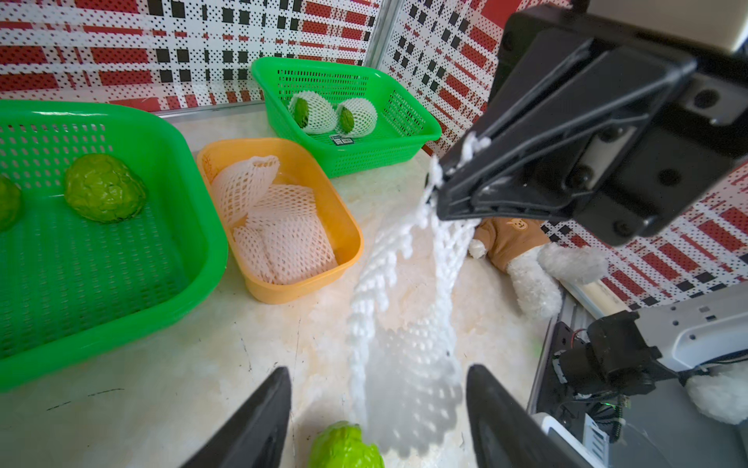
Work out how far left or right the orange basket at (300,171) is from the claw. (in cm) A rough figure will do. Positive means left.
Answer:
13
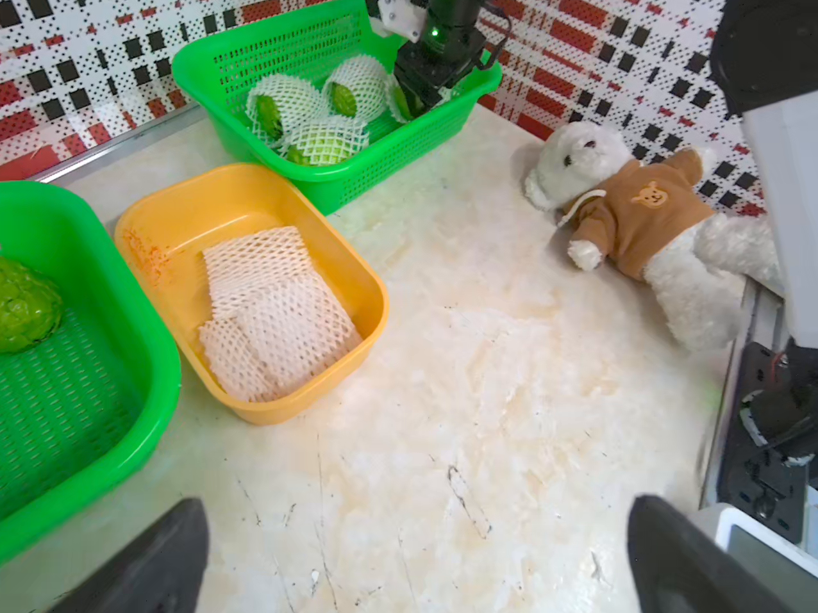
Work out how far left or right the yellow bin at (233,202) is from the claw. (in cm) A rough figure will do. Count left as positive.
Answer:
20
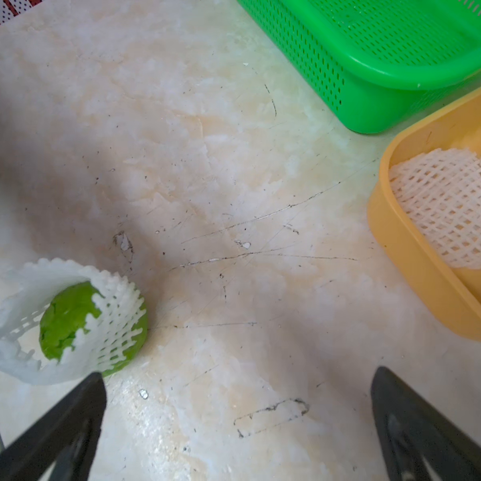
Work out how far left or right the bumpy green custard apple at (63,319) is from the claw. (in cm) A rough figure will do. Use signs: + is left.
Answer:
11
